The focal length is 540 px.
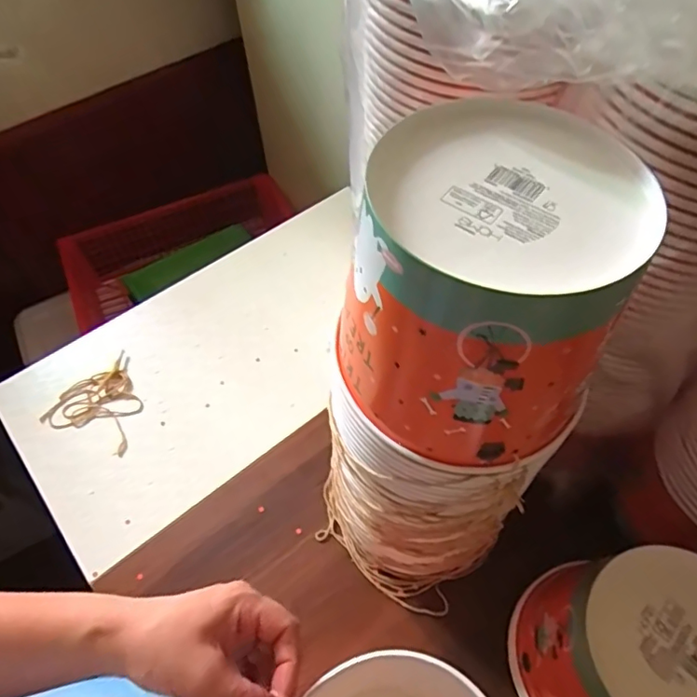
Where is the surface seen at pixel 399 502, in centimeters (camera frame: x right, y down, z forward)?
(3.5, 10.7, 37.3)

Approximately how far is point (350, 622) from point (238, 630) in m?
0.203

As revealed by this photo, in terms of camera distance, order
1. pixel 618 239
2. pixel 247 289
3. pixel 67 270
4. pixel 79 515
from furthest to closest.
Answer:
pixel 67 270 → pixel 247 289 → pixel 79 515 → pixel 618 239

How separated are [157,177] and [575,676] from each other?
116.5 cm

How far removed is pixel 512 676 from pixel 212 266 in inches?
23.44

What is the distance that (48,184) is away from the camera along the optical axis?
1.026m

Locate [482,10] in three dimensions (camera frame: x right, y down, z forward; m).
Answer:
(0.063, -0.159, 0.254)

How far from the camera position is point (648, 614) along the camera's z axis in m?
0.381

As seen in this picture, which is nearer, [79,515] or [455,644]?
[455,644]

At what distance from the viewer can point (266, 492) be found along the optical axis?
575mm

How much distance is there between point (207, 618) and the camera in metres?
0.330

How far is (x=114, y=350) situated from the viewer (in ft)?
2.180

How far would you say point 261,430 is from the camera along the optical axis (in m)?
0.616

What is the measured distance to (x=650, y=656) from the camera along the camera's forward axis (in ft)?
1.201

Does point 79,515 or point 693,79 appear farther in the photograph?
point 79,515

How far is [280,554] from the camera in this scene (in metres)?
0.536

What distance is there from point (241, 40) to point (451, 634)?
1108mm

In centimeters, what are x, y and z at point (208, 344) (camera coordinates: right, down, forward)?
(-18.1, -0.5, 69.5)

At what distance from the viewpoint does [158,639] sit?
31.8 centimetres

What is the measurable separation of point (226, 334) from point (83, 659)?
1.424 feet

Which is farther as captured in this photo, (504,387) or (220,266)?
(220,266)

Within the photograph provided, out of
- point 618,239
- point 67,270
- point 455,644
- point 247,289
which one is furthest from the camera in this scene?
point 67,270

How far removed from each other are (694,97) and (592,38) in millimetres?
55
